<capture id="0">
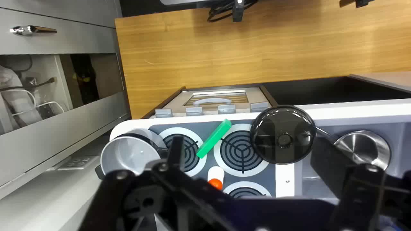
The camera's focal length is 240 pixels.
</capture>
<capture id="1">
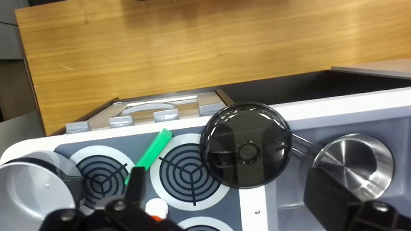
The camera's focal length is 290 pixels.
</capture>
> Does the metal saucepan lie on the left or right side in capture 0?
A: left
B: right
B
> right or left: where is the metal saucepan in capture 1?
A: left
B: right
A
